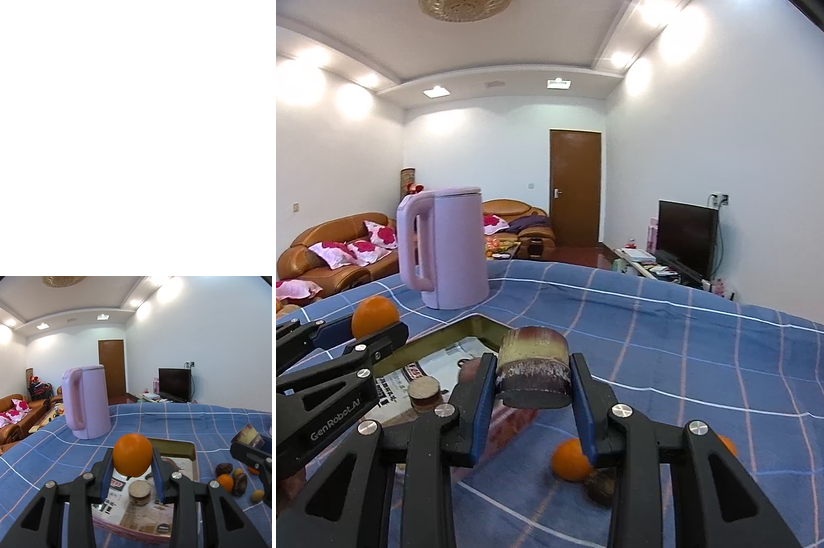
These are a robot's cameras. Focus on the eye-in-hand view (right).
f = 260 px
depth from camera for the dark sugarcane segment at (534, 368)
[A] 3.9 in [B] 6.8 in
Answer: [A]
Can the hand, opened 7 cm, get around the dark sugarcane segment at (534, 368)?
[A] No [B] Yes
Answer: [B]
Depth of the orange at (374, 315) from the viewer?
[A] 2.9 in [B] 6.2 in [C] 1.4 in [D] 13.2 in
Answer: [B]
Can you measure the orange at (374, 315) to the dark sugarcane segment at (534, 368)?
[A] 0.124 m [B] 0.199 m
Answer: [A]
